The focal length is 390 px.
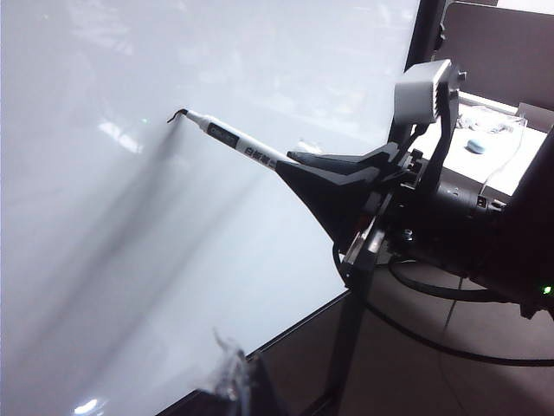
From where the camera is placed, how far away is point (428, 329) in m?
1.57

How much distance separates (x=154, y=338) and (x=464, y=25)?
164.6cm

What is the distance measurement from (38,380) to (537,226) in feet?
1.33

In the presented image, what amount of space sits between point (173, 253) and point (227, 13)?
22.3 cm

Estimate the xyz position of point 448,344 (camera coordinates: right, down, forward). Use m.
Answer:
(0.629, 0.518, 1.511)

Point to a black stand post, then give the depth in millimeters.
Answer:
[351,347], 826 millimeters

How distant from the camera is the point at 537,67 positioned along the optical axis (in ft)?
4.56

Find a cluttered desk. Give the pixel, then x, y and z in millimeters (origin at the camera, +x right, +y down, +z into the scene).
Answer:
(485, 139), at (617, -212, 1214)

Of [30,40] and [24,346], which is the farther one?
[24,346]

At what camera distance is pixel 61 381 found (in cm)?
36.3

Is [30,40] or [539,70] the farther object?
[539,70]

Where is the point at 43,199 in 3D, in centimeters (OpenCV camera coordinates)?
(-17.2, -0.7, 28.3)

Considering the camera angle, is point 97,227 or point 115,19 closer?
point 115,19

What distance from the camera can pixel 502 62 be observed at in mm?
1476

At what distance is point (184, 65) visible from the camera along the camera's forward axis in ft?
1.03

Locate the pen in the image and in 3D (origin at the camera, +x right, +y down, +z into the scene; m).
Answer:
[238, 144], at (-0.036, -0.051, 0.309)

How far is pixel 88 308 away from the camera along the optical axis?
13.76 inches

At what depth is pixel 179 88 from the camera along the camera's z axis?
0.32 m

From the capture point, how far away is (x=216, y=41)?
0.32 m

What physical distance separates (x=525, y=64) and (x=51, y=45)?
160.0cm
